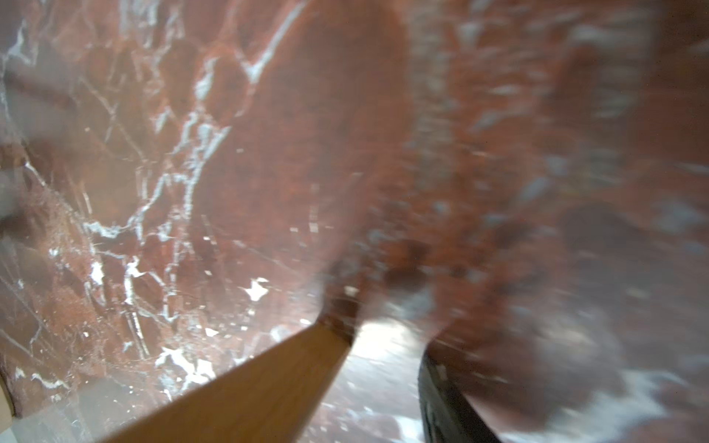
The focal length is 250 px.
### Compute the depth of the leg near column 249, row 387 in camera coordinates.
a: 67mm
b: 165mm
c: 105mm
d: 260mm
a: 67mm

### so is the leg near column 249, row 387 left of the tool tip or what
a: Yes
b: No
a: Yes

